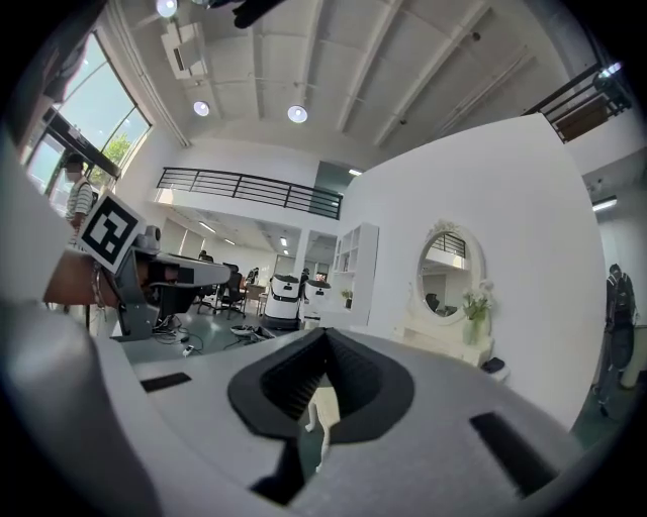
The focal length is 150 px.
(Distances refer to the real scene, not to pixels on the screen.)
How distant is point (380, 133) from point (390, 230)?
4.686 m

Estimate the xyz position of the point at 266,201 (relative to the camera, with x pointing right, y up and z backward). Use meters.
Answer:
(-1.584, 1.407, -3.831)

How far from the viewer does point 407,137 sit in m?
3.921

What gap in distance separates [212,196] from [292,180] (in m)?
2.313

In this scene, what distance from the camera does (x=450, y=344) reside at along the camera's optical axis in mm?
639

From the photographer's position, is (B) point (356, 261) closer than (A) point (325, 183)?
Yes

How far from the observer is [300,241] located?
3.829 m

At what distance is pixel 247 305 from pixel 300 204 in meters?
3.123

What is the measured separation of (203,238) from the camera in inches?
205.10

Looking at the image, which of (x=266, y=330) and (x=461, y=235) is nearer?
(x=461, y=235)

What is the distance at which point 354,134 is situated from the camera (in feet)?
14.578

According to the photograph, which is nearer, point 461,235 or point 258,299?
point 461,235

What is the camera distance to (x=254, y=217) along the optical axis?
11.983 ft

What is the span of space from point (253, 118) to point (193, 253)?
5.584 metres

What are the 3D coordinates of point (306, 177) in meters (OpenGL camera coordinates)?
(-0.551, 2.294, -4.263)

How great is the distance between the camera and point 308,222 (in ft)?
12.882

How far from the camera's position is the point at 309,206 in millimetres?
4025
